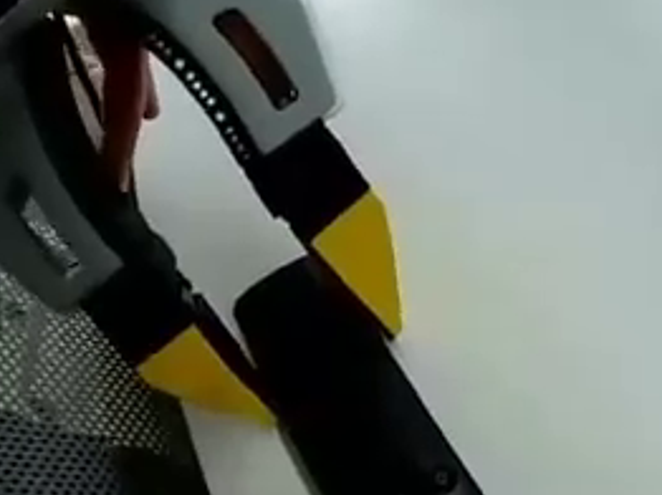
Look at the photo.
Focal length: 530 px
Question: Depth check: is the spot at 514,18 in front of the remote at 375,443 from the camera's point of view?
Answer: no

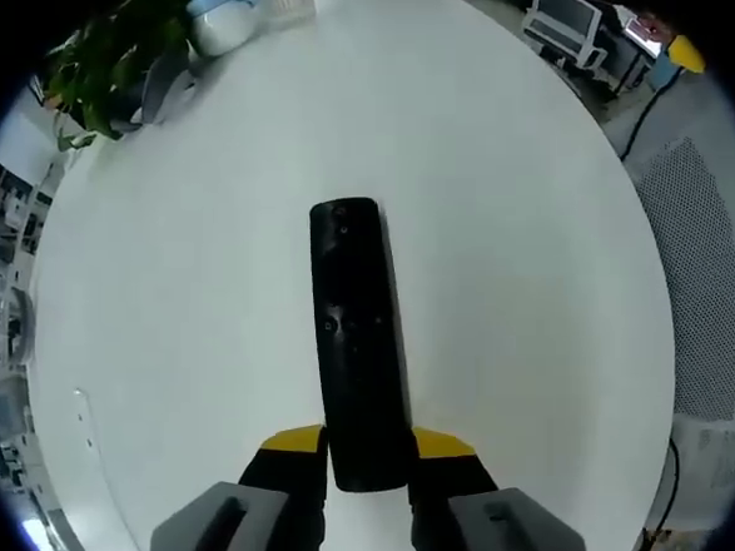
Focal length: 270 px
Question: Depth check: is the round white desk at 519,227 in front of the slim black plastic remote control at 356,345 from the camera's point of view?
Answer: no

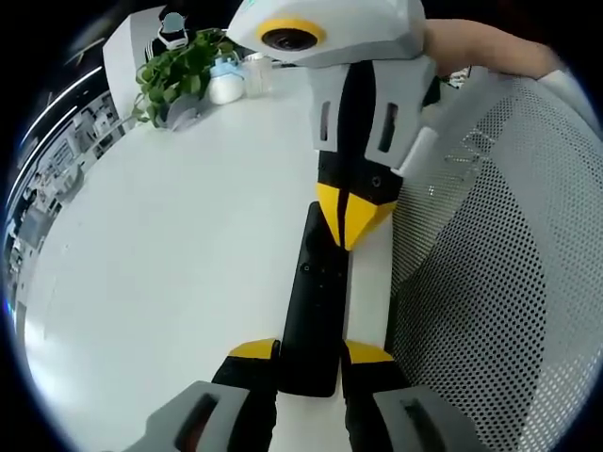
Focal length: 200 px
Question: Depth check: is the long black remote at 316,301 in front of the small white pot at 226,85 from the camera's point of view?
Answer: yes

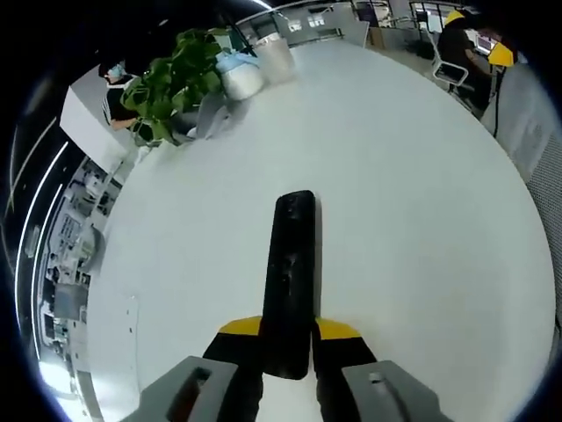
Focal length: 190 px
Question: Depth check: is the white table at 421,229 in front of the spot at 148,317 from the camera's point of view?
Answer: yes

